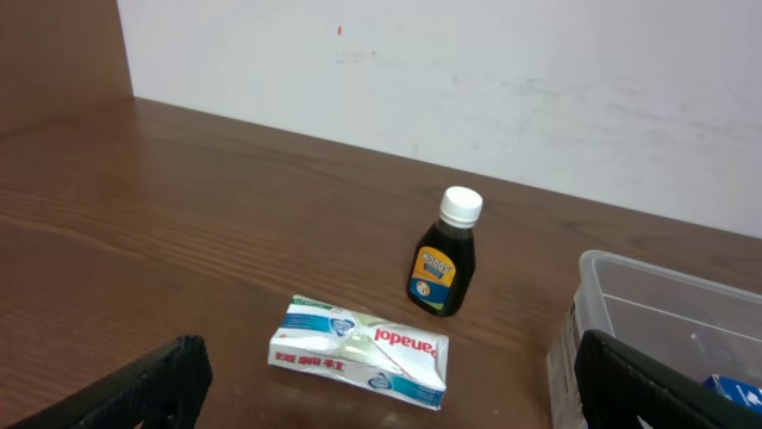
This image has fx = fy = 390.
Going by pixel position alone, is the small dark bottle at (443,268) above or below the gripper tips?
Above.
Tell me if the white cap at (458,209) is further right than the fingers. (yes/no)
Yes
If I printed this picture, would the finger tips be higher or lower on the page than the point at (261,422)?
Higher.
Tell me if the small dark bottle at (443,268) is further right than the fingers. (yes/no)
Yes
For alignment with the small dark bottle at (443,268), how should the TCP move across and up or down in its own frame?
1.9 inches right / 4.1 inches down.
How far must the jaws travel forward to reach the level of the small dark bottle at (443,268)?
7.6 inches forward.
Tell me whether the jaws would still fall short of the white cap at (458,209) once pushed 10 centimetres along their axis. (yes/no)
Yes
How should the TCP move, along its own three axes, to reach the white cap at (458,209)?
2.2 inches right / 2.0 inches down / 7.5 inches forward.
